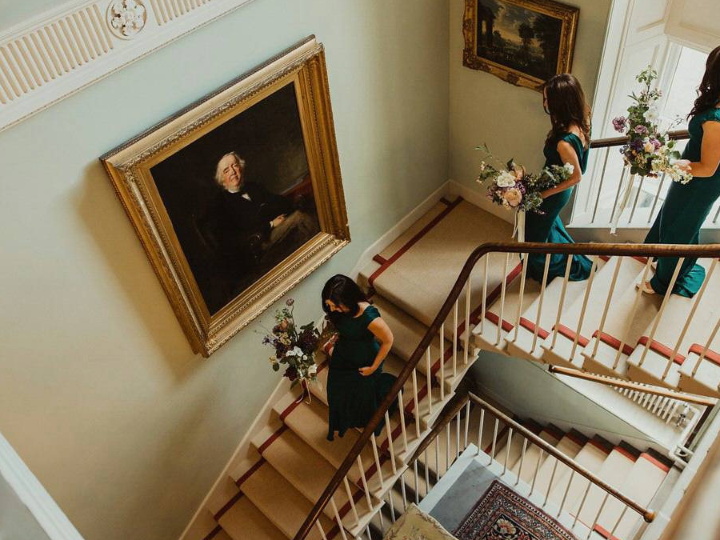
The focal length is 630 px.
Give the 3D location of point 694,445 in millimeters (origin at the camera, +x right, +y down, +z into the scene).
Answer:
(2965, 1552, 5471)

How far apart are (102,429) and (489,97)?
3672mm

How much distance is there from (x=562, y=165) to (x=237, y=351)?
2.64 meters

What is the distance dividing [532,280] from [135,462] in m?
3.15

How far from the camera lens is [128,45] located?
3030 millimetres

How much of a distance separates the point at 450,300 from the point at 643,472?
10.8 ft

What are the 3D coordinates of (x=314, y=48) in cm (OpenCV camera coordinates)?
(-28, -135, 387)

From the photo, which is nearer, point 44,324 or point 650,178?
point 44,324

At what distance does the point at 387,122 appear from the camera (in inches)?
191

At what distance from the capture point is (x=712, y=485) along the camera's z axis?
3.04 feet

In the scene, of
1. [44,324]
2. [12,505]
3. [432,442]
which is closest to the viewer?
[12,505]

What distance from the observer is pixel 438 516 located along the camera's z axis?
5676 mm

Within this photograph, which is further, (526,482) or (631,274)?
(526,482)

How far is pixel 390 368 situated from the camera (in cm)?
526

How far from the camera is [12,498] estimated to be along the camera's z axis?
4.07 feet

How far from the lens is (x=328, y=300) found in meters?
3.86

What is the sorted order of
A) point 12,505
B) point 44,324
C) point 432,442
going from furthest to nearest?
1. point 432,442
2. point 44,324
3. point 12,505

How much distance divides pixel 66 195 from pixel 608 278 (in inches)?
145

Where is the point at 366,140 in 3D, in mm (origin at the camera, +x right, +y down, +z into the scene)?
(49, -976, 4776)

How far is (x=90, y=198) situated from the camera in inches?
128

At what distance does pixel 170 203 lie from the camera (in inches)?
141

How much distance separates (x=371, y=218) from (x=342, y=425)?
1694 millimetres

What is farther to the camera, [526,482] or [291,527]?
[526,482]
